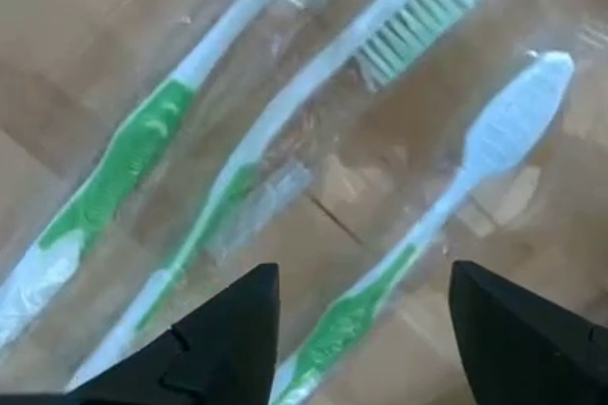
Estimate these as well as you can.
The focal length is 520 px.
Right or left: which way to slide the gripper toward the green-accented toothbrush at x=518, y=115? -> right
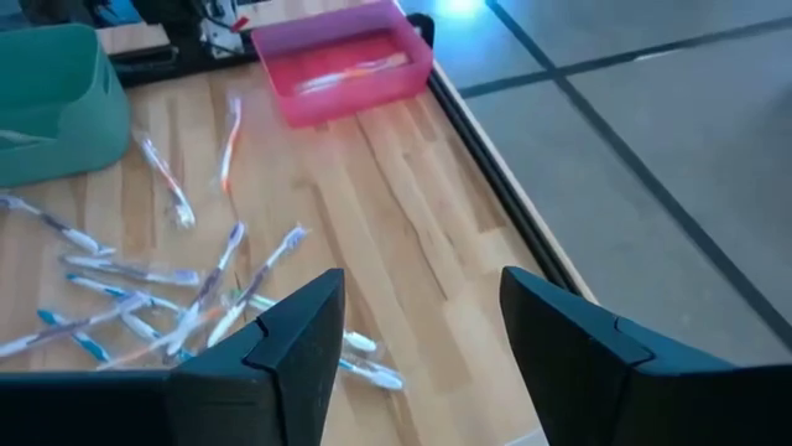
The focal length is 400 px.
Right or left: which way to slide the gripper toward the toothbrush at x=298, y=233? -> left
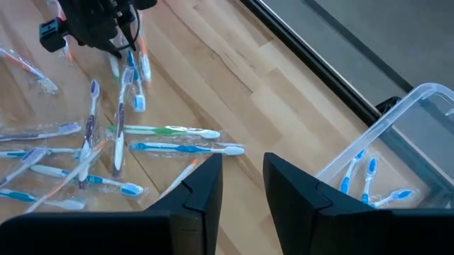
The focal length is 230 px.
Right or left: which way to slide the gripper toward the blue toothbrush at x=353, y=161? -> right
